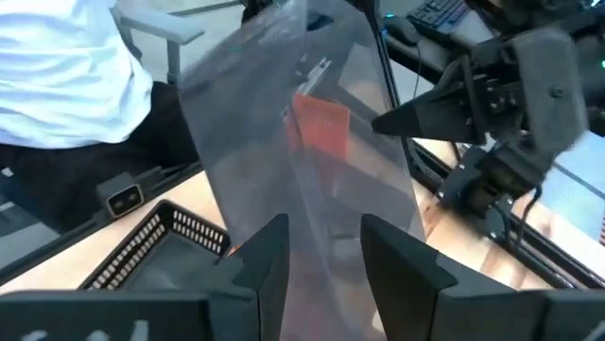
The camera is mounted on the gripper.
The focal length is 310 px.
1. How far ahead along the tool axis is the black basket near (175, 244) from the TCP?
258 millimeters
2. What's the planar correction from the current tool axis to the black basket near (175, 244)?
Left 181 millimeters, down 182 millimeters
